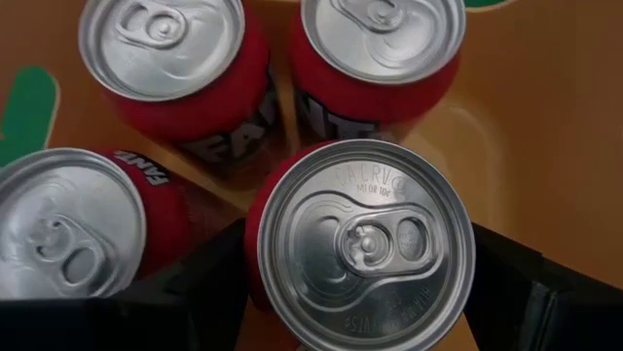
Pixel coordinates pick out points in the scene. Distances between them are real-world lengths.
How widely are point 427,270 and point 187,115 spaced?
0.08 m

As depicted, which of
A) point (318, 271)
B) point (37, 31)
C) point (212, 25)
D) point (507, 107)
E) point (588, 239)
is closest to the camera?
point (318, 271)

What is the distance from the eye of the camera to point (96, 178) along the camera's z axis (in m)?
0.09

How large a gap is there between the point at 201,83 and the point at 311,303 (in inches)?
2.77

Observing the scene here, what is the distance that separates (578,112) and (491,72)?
0.175 feet

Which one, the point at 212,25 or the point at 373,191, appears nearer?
the point at 373,191

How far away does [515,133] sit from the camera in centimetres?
20.4

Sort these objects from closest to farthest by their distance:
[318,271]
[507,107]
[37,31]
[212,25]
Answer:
[318,271]
[212,25]
[37,31]
[507,107]

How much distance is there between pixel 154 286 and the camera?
6.2cm

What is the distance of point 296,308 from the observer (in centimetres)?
7.3

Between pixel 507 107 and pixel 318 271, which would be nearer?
pixel 318 271

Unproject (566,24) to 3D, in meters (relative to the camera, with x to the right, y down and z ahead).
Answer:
(0.126, -0.077, 0.155)

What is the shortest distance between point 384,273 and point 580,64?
0.17m

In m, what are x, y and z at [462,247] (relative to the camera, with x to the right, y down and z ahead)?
(0.036, 0.017, 0.077)

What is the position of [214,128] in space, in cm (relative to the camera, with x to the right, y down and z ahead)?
(-3.4, -1.7, 10.9)

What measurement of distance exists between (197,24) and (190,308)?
8.5 cm

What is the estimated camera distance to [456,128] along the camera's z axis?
0.23 m

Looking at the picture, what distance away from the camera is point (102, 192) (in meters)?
0.09

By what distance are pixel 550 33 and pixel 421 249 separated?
158 millimetres

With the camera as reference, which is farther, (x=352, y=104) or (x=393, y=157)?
(x=352, y=104)

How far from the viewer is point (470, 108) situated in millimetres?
224

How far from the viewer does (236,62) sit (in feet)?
0.33

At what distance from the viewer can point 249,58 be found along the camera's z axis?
105 millimetres
